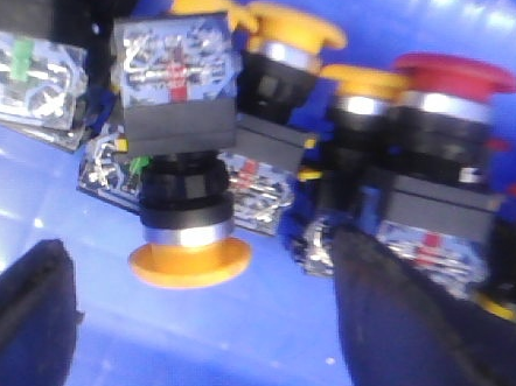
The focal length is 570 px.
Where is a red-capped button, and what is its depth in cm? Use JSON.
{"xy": [453, 76], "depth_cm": 17.1}
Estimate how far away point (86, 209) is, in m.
0.216
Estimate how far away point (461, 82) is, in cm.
17.0
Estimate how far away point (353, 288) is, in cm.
11.0
